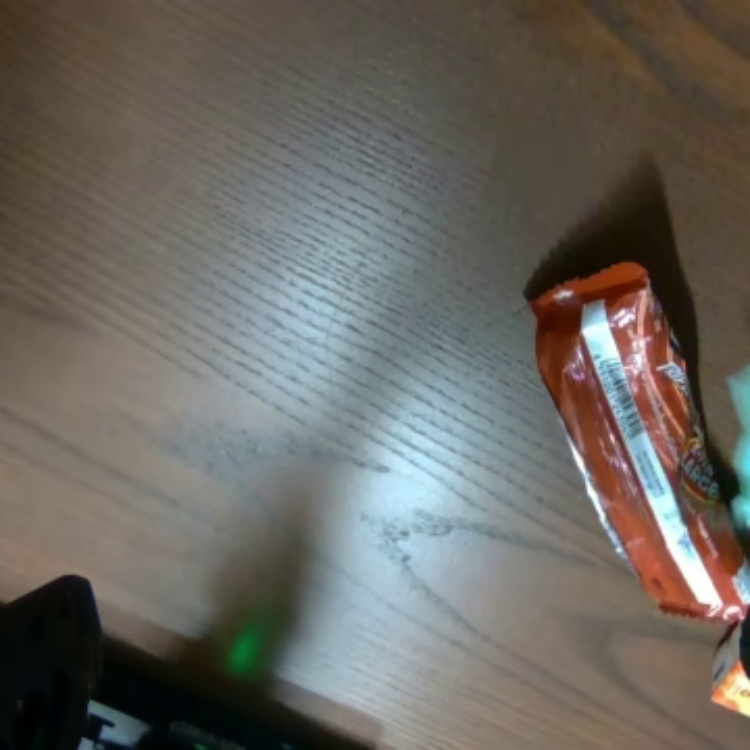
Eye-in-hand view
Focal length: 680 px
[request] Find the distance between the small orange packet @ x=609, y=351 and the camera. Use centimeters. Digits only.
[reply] 23.1
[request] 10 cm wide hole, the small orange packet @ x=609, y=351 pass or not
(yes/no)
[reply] yes
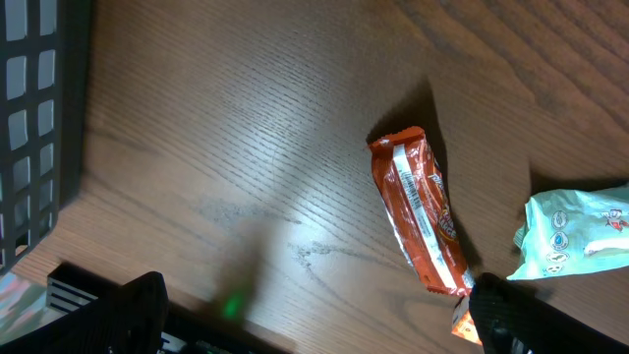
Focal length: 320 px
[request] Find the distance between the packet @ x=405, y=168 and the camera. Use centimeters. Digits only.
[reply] 23.4
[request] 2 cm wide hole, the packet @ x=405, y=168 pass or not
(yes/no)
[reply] no
